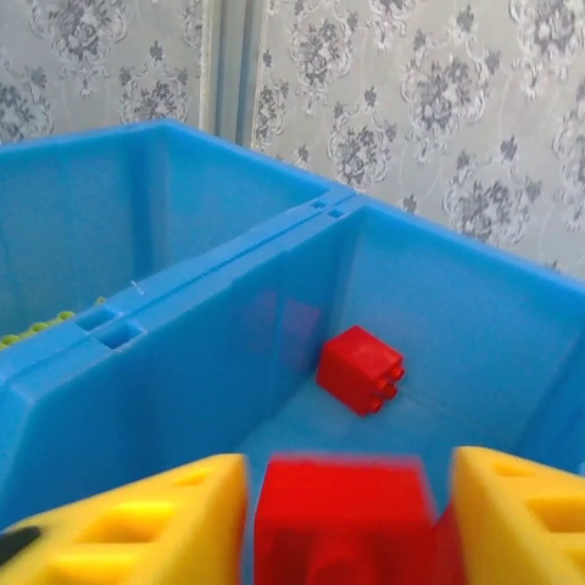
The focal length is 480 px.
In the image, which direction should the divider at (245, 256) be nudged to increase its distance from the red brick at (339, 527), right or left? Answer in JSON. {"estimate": "left"}
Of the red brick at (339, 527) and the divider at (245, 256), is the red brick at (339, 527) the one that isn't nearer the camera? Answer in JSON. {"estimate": "no"}
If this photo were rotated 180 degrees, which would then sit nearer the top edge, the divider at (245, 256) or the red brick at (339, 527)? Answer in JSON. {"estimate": "the red brick"}
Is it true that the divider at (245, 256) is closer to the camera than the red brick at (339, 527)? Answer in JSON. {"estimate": "no"}
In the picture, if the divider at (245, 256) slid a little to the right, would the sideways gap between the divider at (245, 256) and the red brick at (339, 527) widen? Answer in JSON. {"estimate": "no"}
